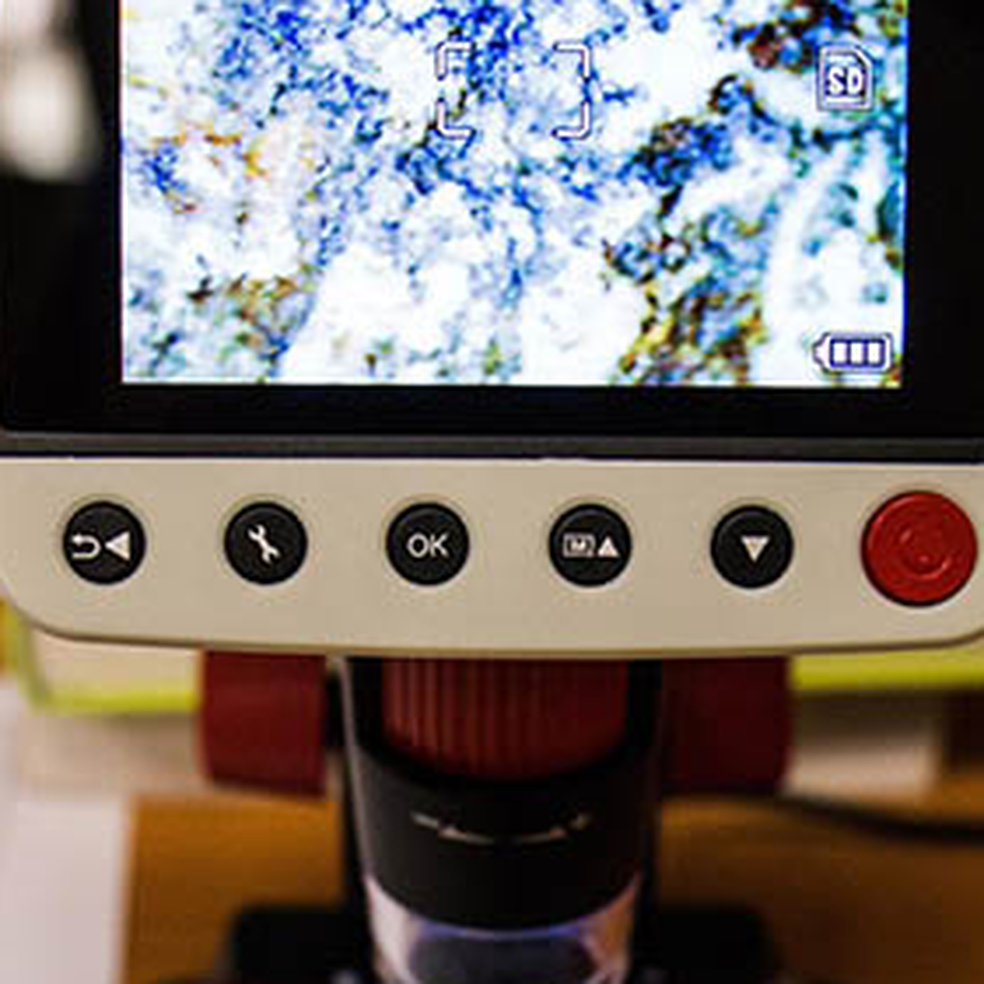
**Question:** Distance of the lcd screen from the lens? Answer in m.
**Answer:** 0.338 m

